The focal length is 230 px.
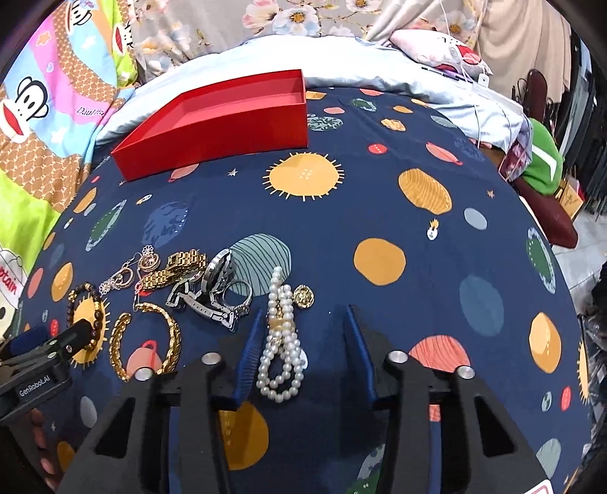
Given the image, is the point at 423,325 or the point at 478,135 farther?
the point at 478,135

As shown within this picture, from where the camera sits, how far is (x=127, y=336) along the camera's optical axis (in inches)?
4.85

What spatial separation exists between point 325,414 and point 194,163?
26.4cm

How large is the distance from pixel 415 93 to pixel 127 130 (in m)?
0.636

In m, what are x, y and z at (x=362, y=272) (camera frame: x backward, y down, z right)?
(-0.142, 0.010, 0.036)

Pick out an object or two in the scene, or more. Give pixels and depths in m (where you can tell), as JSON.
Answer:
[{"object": "red box", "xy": [227, 121], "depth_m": 0.195}, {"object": "pearl strand", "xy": [280, 342]}]

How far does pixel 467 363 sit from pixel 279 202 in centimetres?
17.5

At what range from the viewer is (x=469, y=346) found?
0.107 metres

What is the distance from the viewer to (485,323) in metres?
0.113

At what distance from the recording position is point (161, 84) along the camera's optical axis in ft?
1.862

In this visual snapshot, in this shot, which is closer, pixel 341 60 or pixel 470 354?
pixel 470 354

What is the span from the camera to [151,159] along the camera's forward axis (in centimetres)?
21.5

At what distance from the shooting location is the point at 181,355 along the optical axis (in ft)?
0.386

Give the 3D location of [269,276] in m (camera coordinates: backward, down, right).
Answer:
(-0.145, 0.012, -0.022)

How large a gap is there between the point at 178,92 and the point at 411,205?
1.843ft

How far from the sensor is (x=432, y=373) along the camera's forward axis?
70 mm

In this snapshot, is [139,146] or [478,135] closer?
[139,146]

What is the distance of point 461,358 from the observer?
0.104m
